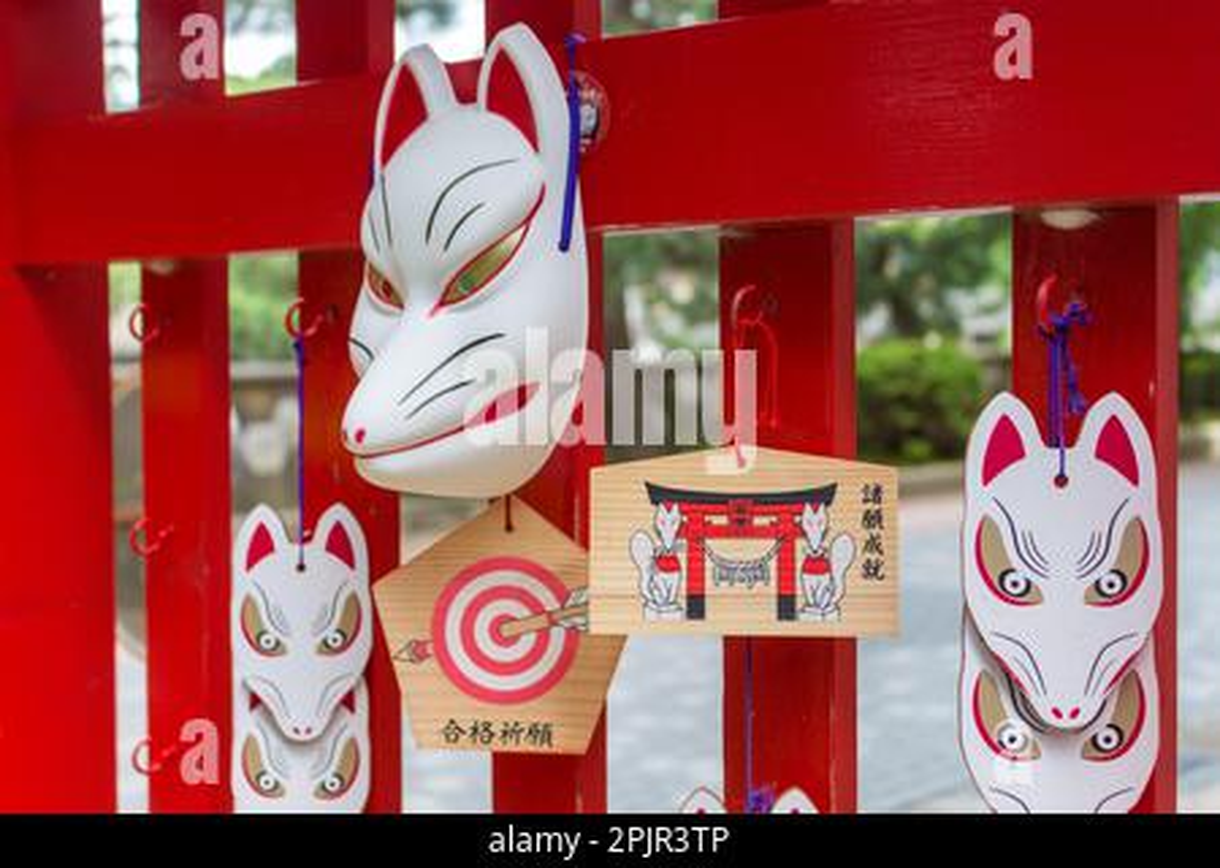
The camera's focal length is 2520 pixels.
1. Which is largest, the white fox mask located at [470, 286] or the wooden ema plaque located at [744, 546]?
the white fox mask
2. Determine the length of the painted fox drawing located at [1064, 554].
~0.16 m
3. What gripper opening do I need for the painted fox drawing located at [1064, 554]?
~0.09 m
